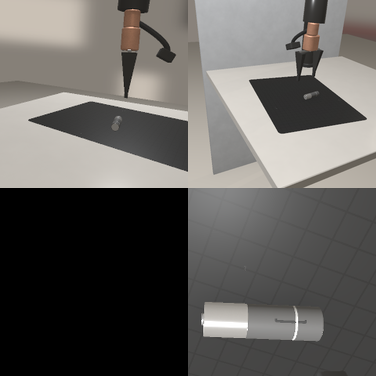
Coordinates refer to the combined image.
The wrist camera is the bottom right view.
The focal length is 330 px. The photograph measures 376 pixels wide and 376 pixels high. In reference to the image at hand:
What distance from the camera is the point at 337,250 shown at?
0.20 meters

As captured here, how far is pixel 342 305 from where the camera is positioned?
218mm

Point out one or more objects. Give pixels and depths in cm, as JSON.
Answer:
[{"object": "battery", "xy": [262, 321], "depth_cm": 18.9}]

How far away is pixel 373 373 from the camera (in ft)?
0.80

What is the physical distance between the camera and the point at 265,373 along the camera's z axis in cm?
22.9

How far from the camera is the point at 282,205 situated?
0.610 feet
